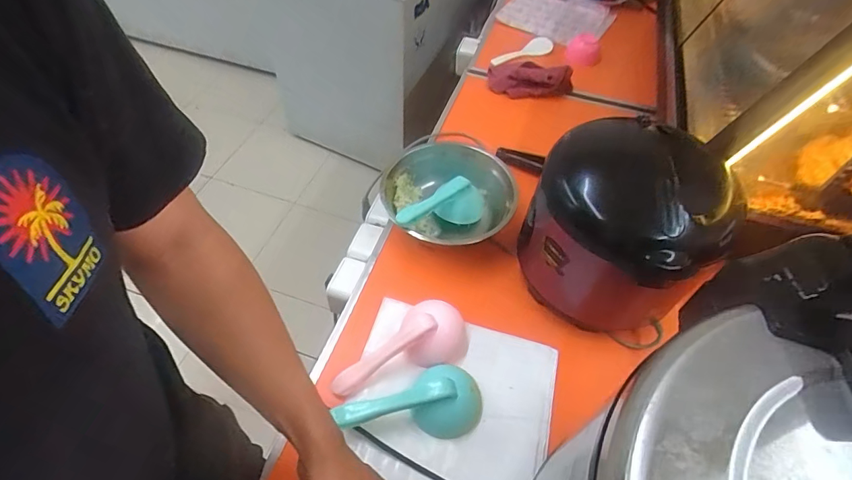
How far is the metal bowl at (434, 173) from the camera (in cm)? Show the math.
Edge pixels: (379, 194), (518, 194)
Actual size ≈ 25.1 cm
Size in pixels = 518 − 379 = 139 px
Focal length ≈ 460 px
Depth = focal length × actual size ÷ size in pixels = 460 × 25.1 ÷ 139 = 83.1 cm
